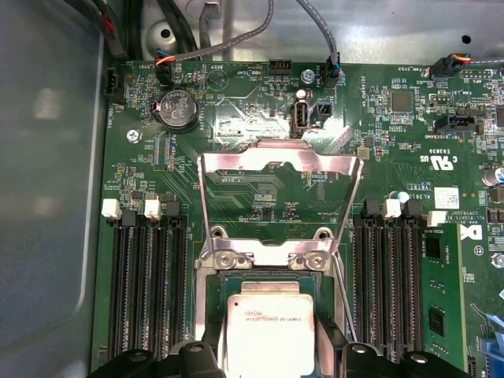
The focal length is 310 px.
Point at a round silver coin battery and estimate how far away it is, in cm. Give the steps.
Position in the image: (177, 109)
Endpoints: (164, 94), (190, 128)
Apparent size = sqrt((190 - 164)**2 + (128 - 94)**2) = 43 px
Physical size ~ 2.3 cm
Depth = focal length * physical size / apparent size = 310 * 2.3 / 43 = 16.6 cm
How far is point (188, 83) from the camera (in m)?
0.172
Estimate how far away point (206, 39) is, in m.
0.192
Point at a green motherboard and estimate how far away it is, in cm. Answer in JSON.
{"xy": [260, 94], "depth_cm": 17.1}
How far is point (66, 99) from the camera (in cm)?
13.8
